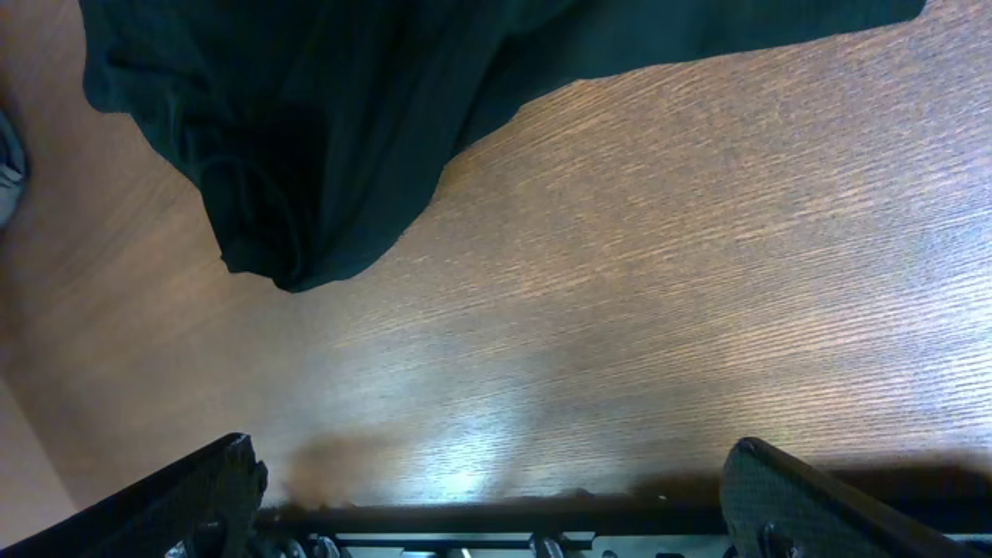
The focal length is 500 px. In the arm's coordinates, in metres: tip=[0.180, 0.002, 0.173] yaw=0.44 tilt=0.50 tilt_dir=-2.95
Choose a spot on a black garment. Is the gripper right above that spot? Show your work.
Black garment: pixel (312, 101)
Spot straight below the gripper: (666, 247)
Error right in the image ~ -0.217 m
Error up in the image ~ 0.070 m
Image right, in the arm's axes = (cos(yaw), sin(yaw)) = (cos(0.44), sin(0.44)) = (0.905, 0.426)
Image up, in the arm's axes = (-sin(yaw), cos(yaw)) = (-0.426, 0.905)
Move = error right * image right + error up * image up = -0.217 * (0.905, 0.426) + 0.070 * (-0.426, 0.905) = (-0.226, -0.029) m
New position = tip + move = (0.180, 0.002) + (-0.226, -0.029) = (-0.046, -0.027) m
Distance to move = sqrt((-0.226)**2 + (-0.029)**2) = 0.228 m
Lined up (within 0.02 m)? 0.228 >= 0.02, so no
